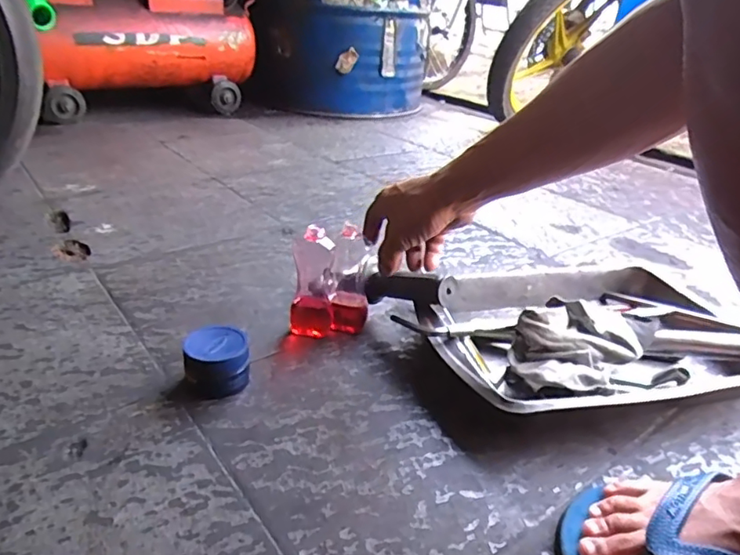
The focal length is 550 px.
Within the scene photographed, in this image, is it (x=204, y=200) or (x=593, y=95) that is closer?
(x=593, y=95)

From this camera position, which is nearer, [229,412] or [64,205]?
[229,412]

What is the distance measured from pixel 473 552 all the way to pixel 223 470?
20.3 cm

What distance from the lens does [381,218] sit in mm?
599

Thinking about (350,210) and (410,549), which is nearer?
(410,549)

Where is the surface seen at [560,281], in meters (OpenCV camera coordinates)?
(0.248, 0.006, 0.709)

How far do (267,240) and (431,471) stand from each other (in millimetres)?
492

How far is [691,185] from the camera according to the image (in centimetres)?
117.0

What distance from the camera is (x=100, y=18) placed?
4.745 feet

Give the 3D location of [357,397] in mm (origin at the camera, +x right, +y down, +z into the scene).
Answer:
(-12, 117, 532)

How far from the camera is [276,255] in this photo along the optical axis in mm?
801

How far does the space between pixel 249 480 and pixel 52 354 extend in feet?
0.92

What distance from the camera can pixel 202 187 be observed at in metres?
1.04

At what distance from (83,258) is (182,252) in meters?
0.13

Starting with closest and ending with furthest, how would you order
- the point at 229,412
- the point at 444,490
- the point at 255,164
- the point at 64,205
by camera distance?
the point at 444,490 → the point at 229,412 → the point at 64,205 → the point at 255,164

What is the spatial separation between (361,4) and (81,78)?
79.8 centimetres

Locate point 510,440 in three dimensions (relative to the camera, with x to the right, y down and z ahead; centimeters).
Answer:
(12.8, 14.9, 49.7)

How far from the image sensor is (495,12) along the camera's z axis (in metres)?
2.42

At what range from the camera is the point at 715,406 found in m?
0.56

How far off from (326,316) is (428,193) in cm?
20.5

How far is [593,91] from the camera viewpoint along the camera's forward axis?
41.3cm

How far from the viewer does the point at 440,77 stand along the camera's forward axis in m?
2.32

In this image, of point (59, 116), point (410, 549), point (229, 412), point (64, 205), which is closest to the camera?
point (410, 549)
